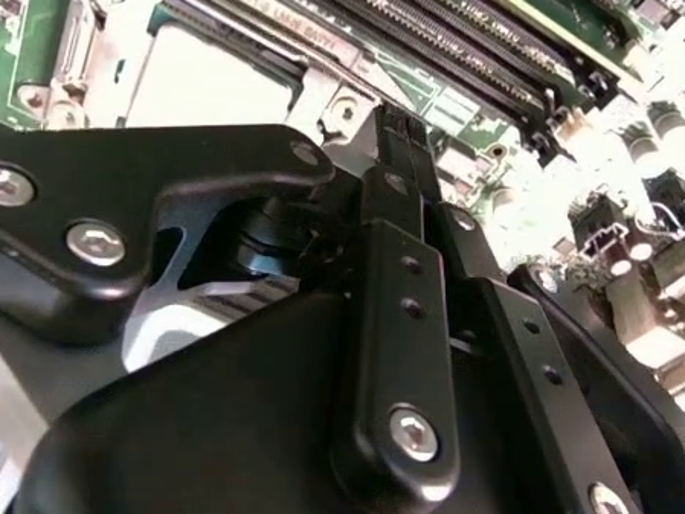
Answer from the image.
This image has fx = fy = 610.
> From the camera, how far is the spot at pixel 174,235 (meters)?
The camera is 0.100 m from the spot at pixel 174,235.
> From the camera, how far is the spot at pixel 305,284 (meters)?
The camera is 0.116 m from the spot at pixel 305,284.
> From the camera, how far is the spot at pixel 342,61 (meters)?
The camera is 0.163 m from the spot at pixel 342,61.
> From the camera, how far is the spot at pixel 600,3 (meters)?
The camera is 0.144 m from the spot at pixel 600,3.
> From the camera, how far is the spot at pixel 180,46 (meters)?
The camera is 0.158 m from the spot at pixel 180,46.
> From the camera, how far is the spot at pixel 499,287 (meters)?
The camera is 0.109 m from the spot at pixel 499,287.
